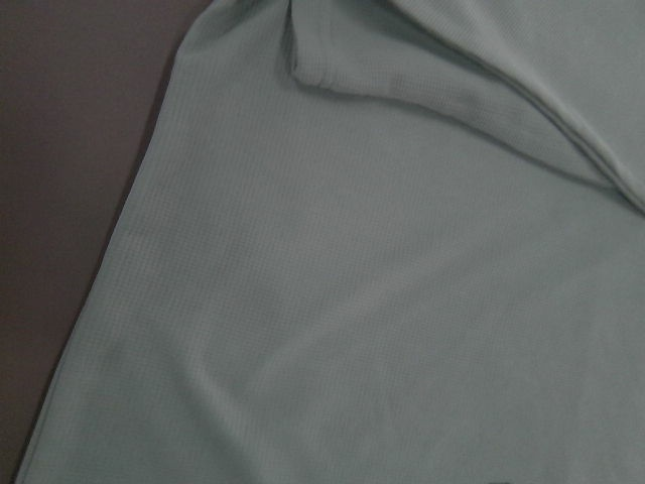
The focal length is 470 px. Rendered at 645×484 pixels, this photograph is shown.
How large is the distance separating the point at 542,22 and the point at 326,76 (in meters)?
0.167

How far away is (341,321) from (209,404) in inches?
3.03

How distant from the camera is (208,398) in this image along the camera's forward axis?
0.729 feet

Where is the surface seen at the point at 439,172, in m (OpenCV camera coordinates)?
(0.068, -0.042, 0.274)

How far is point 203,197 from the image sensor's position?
229mm

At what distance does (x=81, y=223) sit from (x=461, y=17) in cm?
23.6

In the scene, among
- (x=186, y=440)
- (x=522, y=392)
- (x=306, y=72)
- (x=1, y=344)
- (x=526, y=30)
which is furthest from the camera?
(x=526, y=30)

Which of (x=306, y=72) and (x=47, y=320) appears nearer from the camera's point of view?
(x=47, y=320)

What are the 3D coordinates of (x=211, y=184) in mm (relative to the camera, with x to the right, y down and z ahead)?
(-55, -30, 231)

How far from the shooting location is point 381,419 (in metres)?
0.250

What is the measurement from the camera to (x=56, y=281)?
0.207 m

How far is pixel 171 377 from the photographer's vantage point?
0.218m

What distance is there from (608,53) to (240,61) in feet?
0.856

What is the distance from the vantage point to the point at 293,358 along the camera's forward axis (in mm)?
237

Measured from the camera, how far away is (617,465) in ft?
0.962

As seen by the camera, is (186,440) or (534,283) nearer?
(186,440)

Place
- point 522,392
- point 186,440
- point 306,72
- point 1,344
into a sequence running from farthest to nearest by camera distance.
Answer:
point 522,392
point 306,72
point 186,440
point 1,344

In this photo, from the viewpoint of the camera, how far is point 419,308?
0.262m

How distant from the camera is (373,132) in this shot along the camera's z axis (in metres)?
0.262

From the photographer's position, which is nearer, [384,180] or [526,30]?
[384,180]

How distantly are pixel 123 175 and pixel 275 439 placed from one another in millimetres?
146

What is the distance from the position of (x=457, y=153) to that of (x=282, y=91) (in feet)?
0.358

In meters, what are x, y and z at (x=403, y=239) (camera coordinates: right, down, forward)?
(0.045, -0.003, 0.263)
